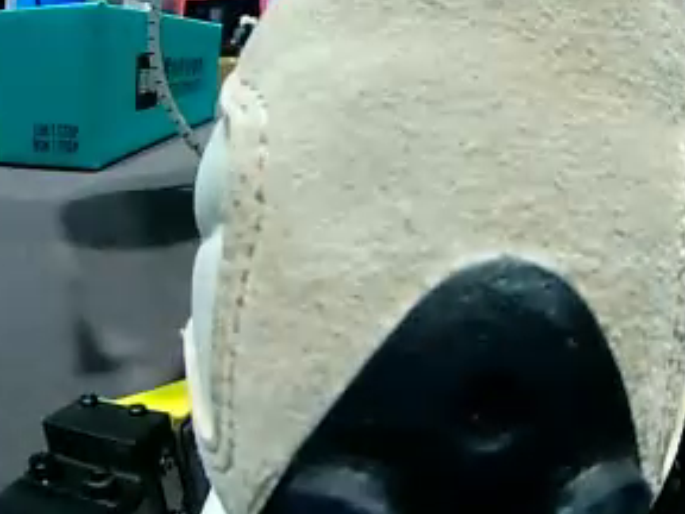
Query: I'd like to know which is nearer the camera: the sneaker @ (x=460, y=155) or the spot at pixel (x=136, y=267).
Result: Of the sneaker @ (x=460, y=155) and the spot at pixel (x=136, y=267), nearest the camera position is the sneaker @ (x=460, y=155).
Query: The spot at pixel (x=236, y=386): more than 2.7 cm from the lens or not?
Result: yes
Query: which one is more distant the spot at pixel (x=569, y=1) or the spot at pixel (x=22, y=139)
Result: From the camera's viewpoint, the farther of the spot at pixel (x=569, y=1) and the spot at pixel (x=22, y=139) is the spot at pixel (x=22, y=139).
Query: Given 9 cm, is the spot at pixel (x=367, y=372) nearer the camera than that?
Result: yes
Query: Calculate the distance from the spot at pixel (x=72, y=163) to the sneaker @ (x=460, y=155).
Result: Between the spot at pixel (x=72, y=163) and the sneaker @ (x=460, y=155), the distance is 42.4 cm.
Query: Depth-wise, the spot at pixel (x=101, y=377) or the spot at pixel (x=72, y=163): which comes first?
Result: Of the spot at pixel (x=72, y=163) and the spot at pixel (x=101, y=377), the one nearer the lens is the spot at pixel (x=101, y=377).
